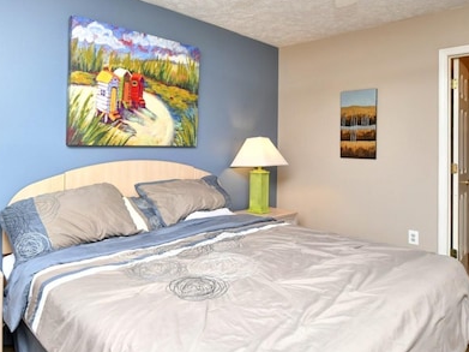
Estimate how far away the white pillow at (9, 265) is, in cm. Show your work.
Edge pixels: (7, 255), (8, 279)
Actual size ≈ 14.5 cm
Size in the image = √((8 − 7)² + (279 − 255)²) = 24 px
Focal length ≈ 370 px
Distance = focal length × actual size ÷ size in the image = 370 × 14.5 ÷ 24 = 223.5 cm
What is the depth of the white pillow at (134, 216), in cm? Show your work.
Edge pixels: (127, 197), (145, 231)
Actual size ≈ 27.0 cm
Size in the image = √((145 − 127)² + (231 − 197)²) = 38 px
Distance = focal length × actual size ÷ size in the image = 370 × 27.0 ÷ 38 = 262.9 cm
